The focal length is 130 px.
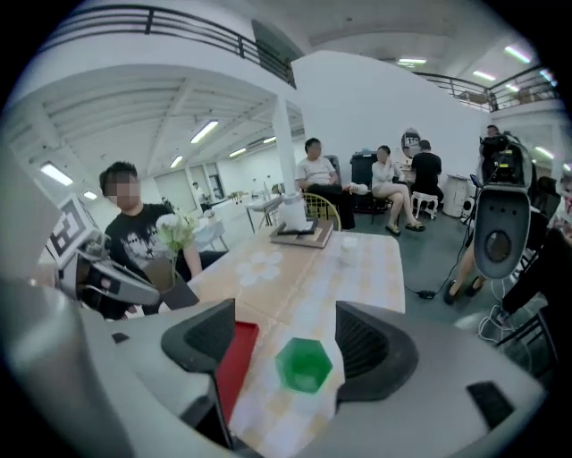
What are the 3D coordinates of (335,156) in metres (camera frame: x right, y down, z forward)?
(0.940, -1.479, 2.306)

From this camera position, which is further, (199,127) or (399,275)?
(199,127)

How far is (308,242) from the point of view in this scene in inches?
18.80

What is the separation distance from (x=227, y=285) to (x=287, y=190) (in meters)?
2.451

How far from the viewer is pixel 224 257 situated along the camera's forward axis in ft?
1.767

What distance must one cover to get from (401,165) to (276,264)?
2664mm

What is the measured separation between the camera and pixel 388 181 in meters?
1.589

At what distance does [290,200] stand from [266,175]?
478.3 cm

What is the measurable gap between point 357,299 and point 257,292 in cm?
24.9

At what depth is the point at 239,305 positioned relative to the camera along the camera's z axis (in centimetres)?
31.2

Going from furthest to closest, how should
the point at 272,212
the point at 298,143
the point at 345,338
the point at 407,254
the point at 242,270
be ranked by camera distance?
the point at 298,143 > the point at 272,212 > the point at 407,254 > the point at 242,270 > the point at 345,338

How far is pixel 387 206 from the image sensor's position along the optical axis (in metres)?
2.096

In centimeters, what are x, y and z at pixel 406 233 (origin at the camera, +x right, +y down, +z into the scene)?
(161.4, -0.2, 147.4)

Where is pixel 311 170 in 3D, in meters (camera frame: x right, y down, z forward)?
(0.335, -0.846, 1.709)

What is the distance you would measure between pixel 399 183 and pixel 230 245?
9.939ft

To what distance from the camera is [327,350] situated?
0.185m

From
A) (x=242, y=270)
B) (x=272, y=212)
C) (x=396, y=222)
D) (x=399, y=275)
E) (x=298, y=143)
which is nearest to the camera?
(x=399, y=275)

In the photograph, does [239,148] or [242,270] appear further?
[239,148]

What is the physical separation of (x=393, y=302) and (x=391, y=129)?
3210mm

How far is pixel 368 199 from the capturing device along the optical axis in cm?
203.0

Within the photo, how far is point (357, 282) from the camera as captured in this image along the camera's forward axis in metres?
0.301

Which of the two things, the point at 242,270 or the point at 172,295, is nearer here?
the point at 172,295

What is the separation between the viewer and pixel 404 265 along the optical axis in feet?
3.528
